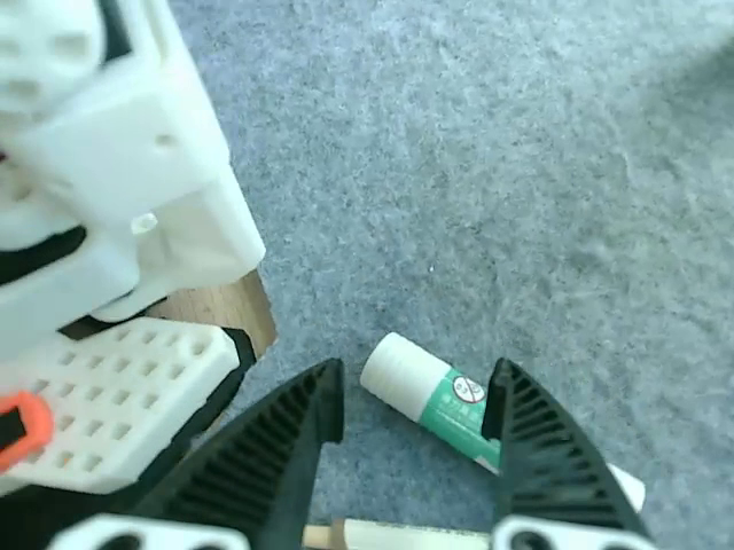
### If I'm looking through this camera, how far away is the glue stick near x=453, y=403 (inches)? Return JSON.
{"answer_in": 6}

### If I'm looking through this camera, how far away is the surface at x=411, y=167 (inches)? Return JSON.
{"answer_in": 8}

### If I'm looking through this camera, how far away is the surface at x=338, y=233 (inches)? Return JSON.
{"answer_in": 8}

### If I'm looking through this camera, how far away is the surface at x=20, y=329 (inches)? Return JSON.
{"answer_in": 5}

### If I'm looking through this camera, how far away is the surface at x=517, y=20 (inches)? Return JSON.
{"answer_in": 9}

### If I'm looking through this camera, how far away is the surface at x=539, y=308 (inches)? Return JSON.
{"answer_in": 7}

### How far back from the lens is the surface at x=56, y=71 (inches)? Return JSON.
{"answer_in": 3}

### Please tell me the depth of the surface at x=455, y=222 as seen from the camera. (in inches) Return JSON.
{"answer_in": 8}

